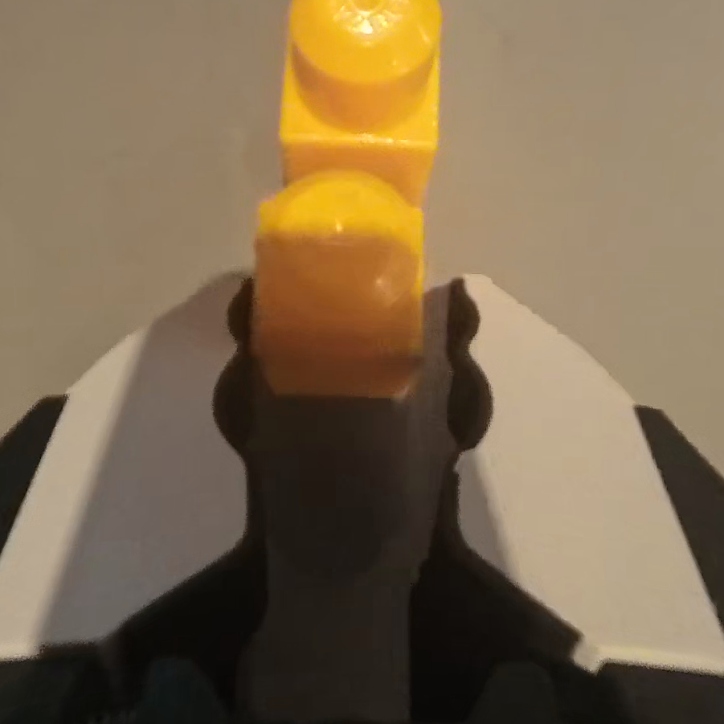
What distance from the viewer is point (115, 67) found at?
6.64 inches

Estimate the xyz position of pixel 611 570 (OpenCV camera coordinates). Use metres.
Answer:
(0.027, 0.022, 0.071)

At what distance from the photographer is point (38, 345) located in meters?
0.153

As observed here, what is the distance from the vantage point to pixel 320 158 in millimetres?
126

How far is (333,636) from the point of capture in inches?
5.58

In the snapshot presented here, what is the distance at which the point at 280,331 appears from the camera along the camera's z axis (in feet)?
0.378

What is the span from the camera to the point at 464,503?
0.078 m

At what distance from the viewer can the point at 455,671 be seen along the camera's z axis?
141mm

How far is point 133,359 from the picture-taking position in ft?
0.327

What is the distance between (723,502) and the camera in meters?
0.080
